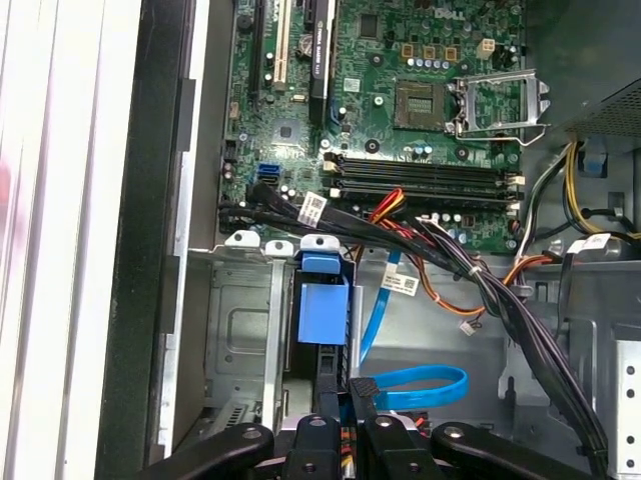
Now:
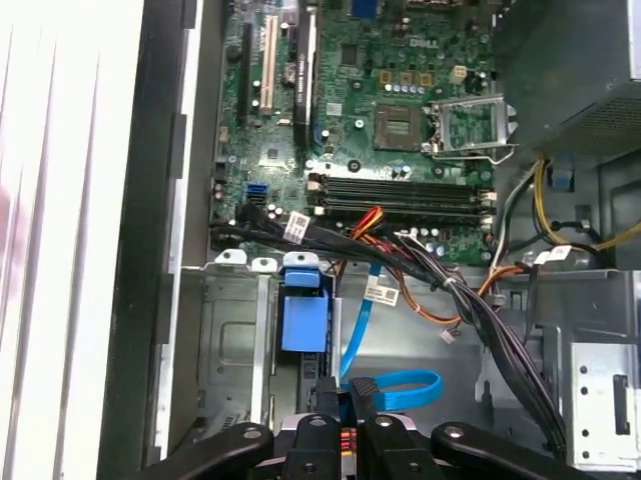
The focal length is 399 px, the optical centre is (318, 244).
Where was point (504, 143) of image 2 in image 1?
[534, 123]
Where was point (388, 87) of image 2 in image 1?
[410, 61]
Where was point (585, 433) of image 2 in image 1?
[630, 440]
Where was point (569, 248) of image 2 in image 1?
[607, 236]
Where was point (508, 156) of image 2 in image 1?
[538, 137]
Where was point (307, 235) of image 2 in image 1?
[324, 218]
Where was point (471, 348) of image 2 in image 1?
[493, 341]
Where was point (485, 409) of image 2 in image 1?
[506, 406]
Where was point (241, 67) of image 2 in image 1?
[254, 39]
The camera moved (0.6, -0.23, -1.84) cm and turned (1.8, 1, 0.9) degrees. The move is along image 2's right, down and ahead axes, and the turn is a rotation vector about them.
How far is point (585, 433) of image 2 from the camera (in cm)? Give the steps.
Match in image 1: (630, 440)
Lens distortion: small
Without the rotation = (630, 440) rotated by (-1.8, -1, -0.9) degrees = (627, 448)
Disparity in x = 627 - 585 = 42 px
Pixels from centre = 627 - 318 = 309 px
Depth = (focal length * move right - pixels from centre * move ahead) / disparity = (399 * 0.6 - 309 * (-1.84)) / 42 = (239.4 - (-568.56)) / 42 = 807.96 / 42 = 19.2 cm
